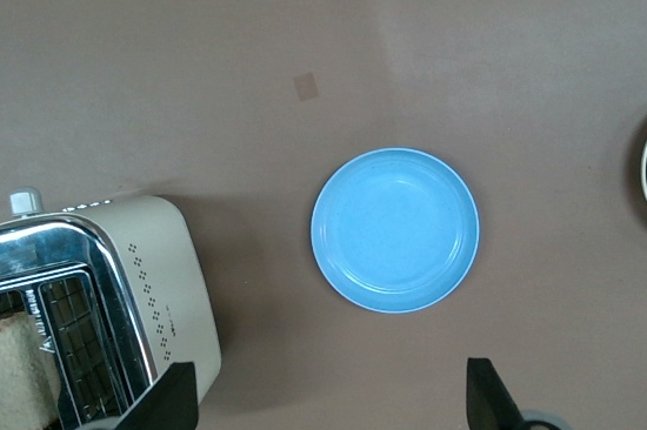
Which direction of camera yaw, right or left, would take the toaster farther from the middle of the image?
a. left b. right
b
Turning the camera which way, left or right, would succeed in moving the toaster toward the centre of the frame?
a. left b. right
a
